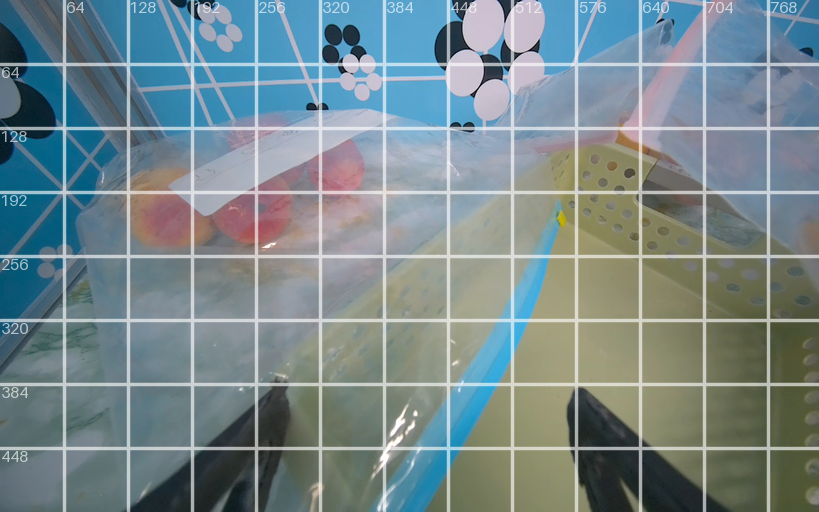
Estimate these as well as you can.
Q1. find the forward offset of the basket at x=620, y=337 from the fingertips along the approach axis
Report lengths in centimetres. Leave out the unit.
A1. 10.2

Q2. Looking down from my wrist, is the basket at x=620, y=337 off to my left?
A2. no

